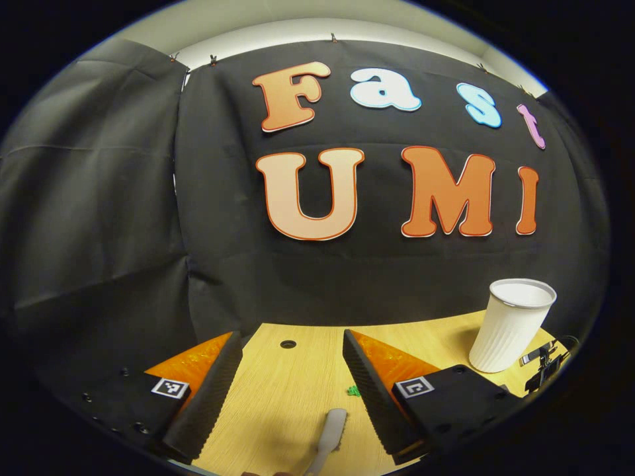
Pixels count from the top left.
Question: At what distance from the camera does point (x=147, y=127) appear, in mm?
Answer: 444

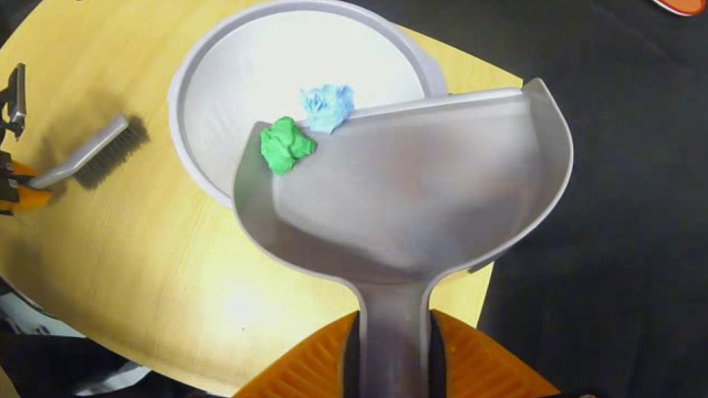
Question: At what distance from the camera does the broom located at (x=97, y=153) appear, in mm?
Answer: 441

